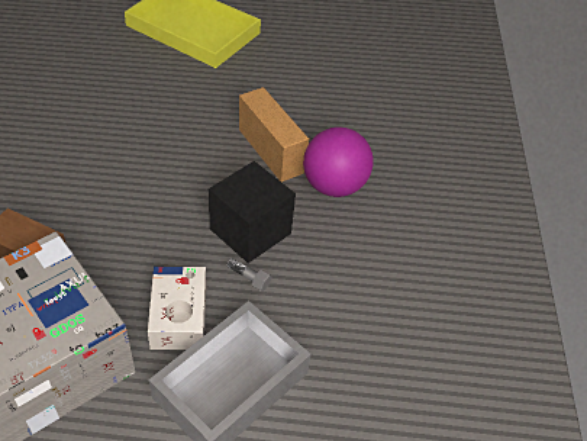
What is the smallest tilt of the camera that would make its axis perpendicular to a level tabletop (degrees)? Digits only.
42

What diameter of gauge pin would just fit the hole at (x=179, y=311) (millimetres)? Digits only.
22

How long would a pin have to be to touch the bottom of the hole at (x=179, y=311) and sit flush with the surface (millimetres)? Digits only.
15

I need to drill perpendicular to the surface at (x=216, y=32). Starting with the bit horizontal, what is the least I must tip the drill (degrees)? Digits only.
90

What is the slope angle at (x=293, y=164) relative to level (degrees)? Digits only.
90

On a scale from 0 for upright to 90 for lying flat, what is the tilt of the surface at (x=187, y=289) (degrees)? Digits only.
90

